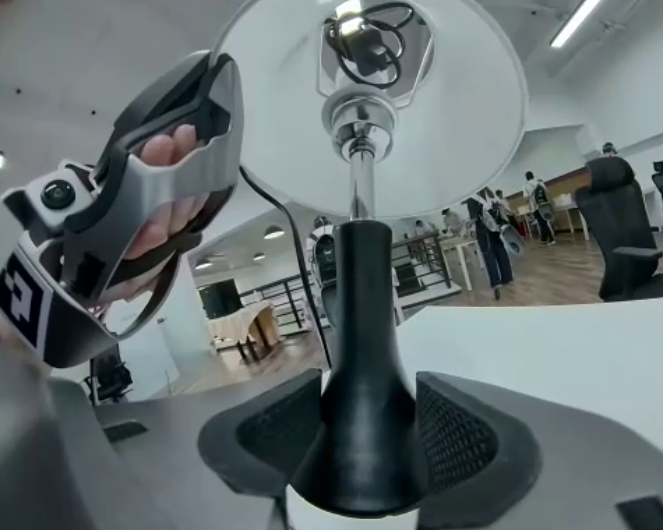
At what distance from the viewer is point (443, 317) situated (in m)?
0.565

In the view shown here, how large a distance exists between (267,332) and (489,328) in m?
3.510

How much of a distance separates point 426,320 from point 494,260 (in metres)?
2.593

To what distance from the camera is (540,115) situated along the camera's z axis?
6.747 feet

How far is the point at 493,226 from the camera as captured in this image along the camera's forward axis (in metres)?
2.077

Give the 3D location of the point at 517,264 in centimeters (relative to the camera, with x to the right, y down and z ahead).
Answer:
(330.2, -2.5, 292.8)

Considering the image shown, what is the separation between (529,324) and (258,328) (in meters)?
3.611

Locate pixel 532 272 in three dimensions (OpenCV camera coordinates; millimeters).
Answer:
(2962, 106, 2307)

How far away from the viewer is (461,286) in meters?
2.916

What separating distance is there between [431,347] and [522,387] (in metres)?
0.230

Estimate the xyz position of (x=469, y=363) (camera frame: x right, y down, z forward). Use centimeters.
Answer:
(25.7, 19.0, 32.6)

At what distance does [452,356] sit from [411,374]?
3.82 inches

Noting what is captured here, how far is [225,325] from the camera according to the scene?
277.1 centimetres

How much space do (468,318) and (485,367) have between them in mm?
222

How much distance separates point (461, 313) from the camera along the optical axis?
1.777ft

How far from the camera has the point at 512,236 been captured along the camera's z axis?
1978mm

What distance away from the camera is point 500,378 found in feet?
0.822

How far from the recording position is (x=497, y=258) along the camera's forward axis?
2346 mm
